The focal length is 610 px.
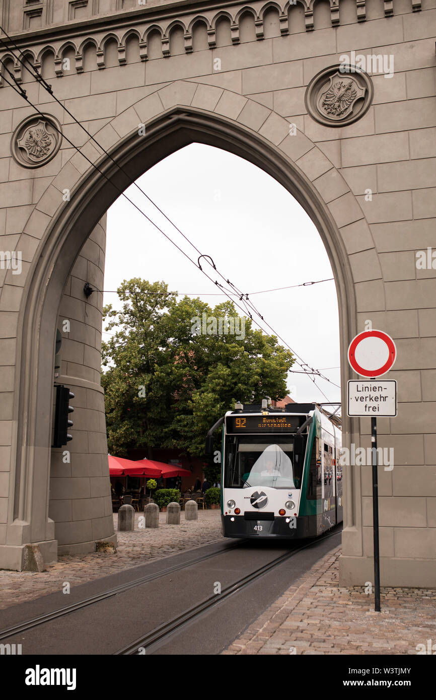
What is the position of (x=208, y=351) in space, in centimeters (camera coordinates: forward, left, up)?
(3566, 58, -10)

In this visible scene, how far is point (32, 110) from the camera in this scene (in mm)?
11547

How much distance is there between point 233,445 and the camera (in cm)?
1382

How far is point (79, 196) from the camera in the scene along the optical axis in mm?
11000

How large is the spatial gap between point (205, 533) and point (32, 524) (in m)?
8.46

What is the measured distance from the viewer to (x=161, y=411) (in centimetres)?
3650

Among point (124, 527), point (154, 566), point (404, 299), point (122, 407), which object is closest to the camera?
point (404, 299)

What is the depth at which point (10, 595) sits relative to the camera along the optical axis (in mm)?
7906

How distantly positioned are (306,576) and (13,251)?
7.52 metres

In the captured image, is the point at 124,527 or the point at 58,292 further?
the point at 124,527

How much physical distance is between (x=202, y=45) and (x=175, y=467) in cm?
2416

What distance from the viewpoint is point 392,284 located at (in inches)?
356

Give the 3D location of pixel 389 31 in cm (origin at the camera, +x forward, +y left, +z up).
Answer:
(966, -272, 505)

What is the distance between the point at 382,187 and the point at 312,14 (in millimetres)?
3297

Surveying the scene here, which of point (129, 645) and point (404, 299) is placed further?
point (404, 299)

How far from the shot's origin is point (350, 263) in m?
9.28

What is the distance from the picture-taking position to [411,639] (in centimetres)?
551

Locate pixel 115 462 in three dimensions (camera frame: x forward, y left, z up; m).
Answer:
(27.20, 4.58, -5.01)

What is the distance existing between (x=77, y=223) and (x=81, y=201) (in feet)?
1.36

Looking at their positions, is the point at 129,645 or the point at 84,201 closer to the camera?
the point at 129,645

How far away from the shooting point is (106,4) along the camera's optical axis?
11.4 m

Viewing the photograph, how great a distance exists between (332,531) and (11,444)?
12.4 meters

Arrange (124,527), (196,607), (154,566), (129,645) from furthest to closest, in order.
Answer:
(124,527)
(154,566)
(196,607)
(129,645)
